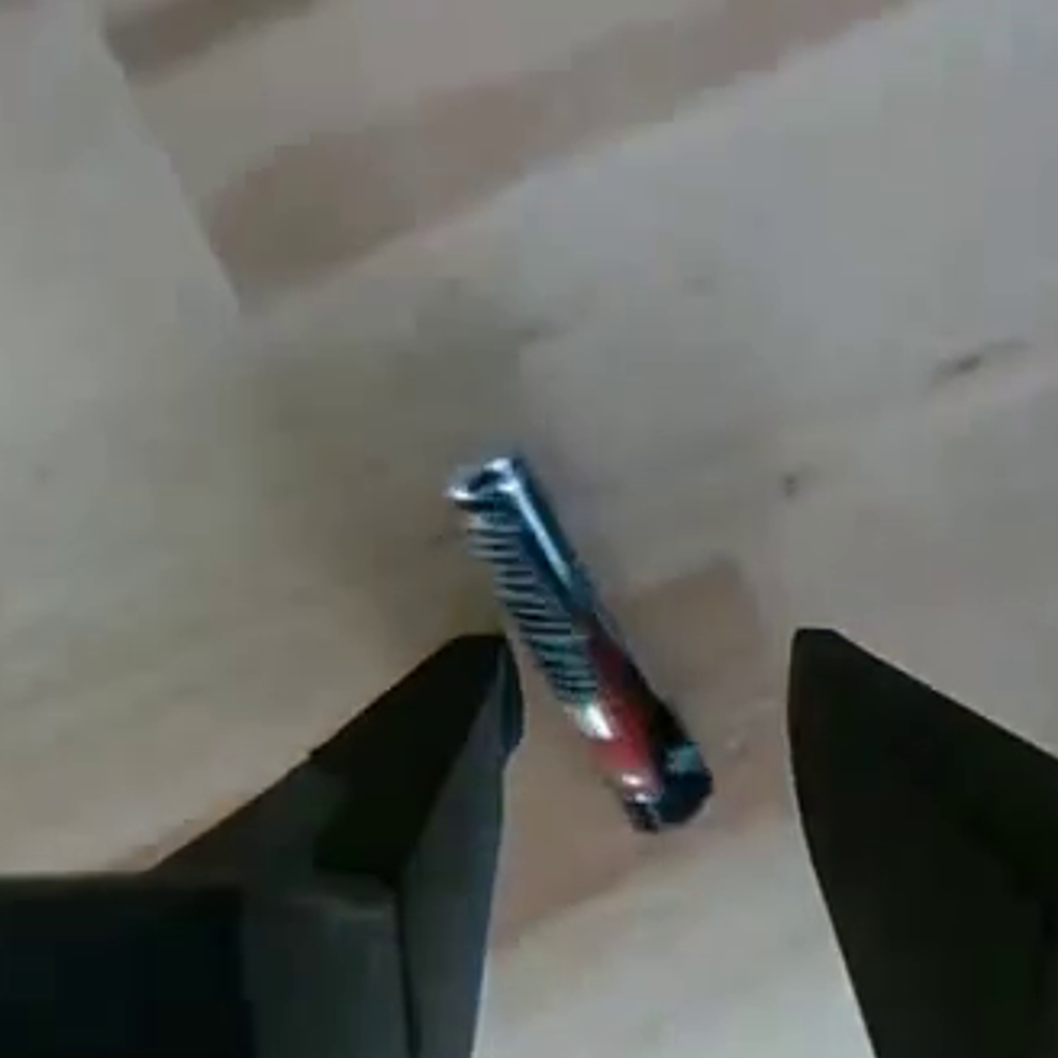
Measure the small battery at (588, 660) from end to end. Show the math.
Actual size ≈ 4.4 cm
Opposite edges: (473, 470), (685, 820)
Size in the image = √((685 − 473)² + (820 − 470)²) = 409 px
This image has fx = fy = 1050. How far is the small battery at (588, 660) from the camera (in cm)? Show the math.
Distance = focal length × actual size ÷ size in the image = 1050 × 4.4 ÷ 409 = 11.3 cm
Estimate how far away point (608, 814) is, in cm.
11.2
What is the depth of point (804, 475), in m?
0.110
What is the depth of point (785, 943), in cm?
11.8
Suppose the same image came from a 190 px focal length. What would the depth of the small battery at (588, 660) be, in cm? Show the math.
Distance = focal length × actual size ÷ size in the image = 190 × 4.4 ÷ 409 = 2.0 cm
